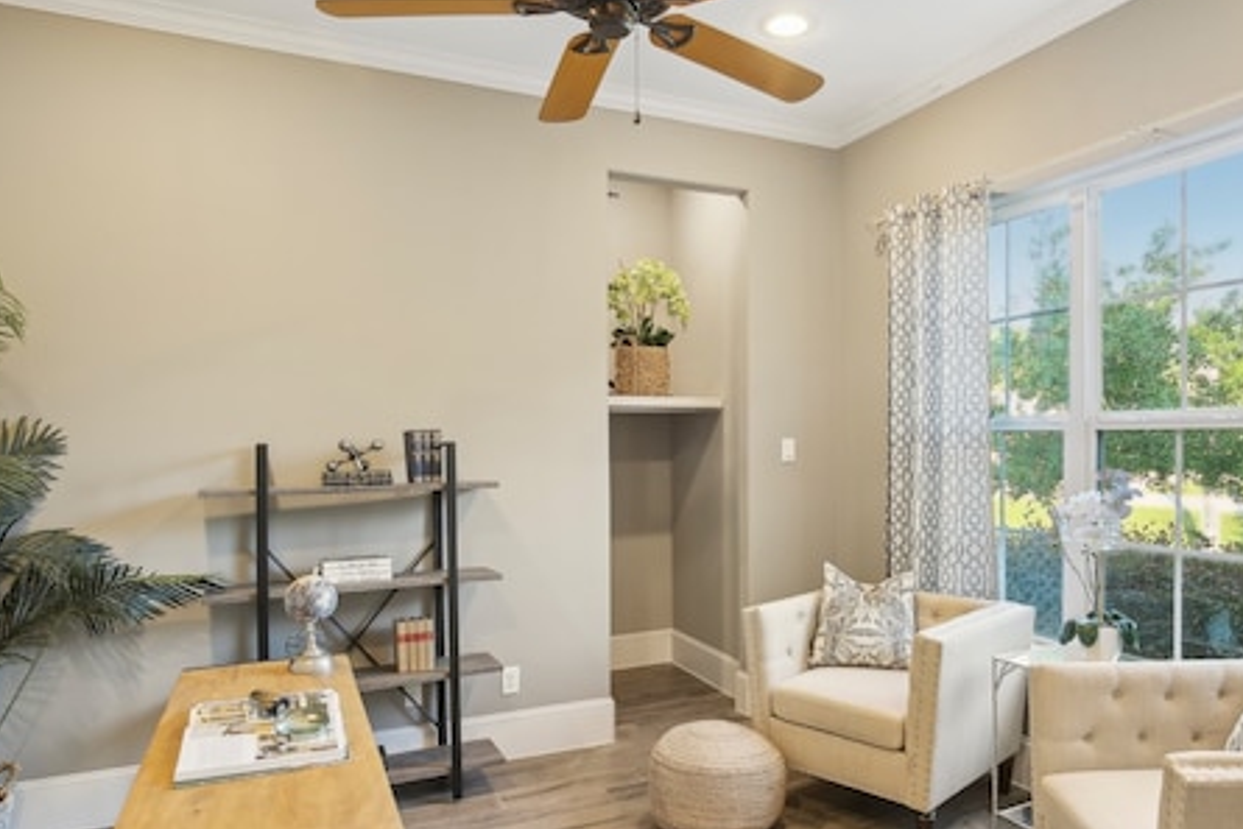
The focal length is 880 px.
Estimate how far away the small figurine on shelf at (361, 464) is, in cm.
332.2
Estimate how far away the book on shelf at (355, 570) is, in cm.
327.3
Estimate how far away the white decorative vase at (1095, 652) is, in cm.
287.7
